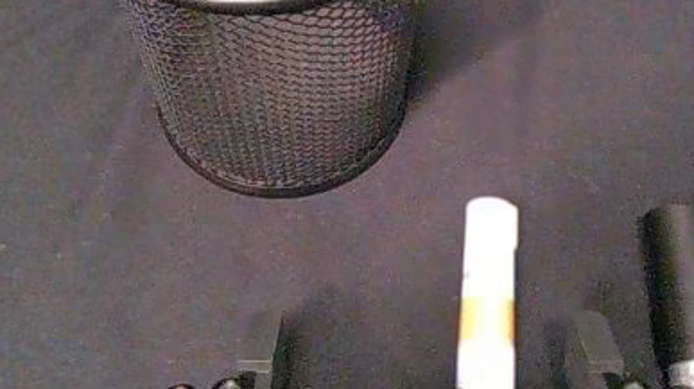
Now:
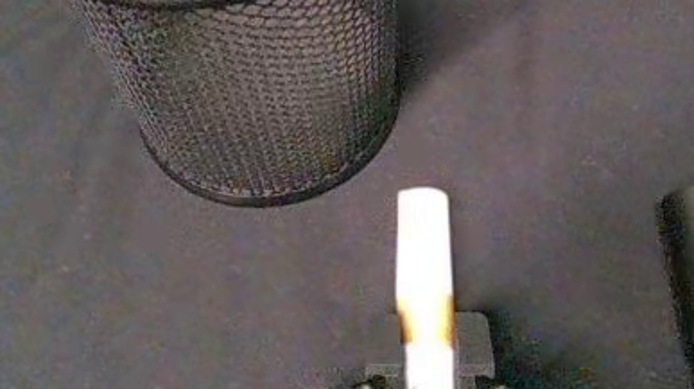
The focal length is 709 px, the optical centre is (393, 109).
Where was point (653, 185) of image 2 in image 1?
[637, 201]
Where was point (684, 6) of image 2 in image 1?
[674, 36]
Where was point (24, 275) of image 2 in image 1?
[44, 247]
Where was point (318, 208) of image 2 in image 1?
[325, 202]
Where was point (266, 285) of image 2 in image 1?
[274, 271]
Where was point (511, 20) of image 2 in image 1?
[514, 38]
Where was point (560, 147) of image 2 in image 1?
[553, 160]
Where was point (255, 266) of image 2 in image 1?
[264, 252]
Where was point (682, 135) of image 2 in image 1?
[665, 156]
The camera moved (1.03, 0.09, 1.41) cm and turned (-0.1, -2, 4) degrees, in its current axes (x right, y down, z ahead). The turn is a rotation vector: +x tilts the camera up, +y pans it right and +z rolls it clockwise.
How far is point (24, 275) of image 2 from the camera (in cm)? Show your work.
Match in image 1: (44, 247)
Lens distortion: small
With the camera's turn undone = (44, 247) rotated by (0.1, 2, -4) degrees = (85, 266)
Shift in x = 85 - 24 = 61 px
Pixels from centre = 85 - 393 = -308 px
Depth = (focal length * move right - pixels from centre * move ahead) / shift = (709 * 1.03 - (-308) * 1.41) / 61 = (730.27 - (-434.28)) / 61 = 1164.55 / 61 = 19.1 cm
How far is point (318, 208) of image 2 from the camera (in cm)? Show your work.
Match in image 1: (325, 202)
Lens distortion: small
With the camera's turn undone = (325, 202) rotated by (0.1, 2, -4) degrees = (356, 204)
Shift in x = 356 - 318 = 38 px
Pixels from centre = 356 - 393 = -37 px
Depth = (focal length * move right - pixels from centre * move ahead) / shift = (709 * 1.03 - (-37) * 1.41) / 38 = (730.27 - (-52.17)) / 38 = 782.44 / 38 = 20.6 cm
